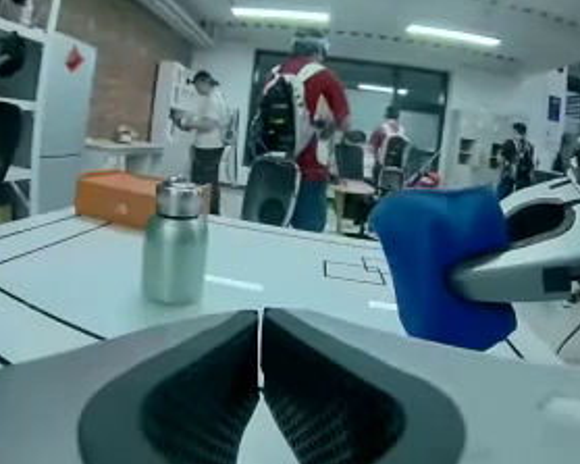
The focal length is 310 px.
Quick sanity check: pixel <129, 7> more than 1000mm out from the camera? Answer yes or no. Yes
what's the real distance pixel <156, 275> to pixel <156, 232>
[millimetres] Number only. 51
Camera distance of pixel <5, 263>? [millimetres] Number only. 327
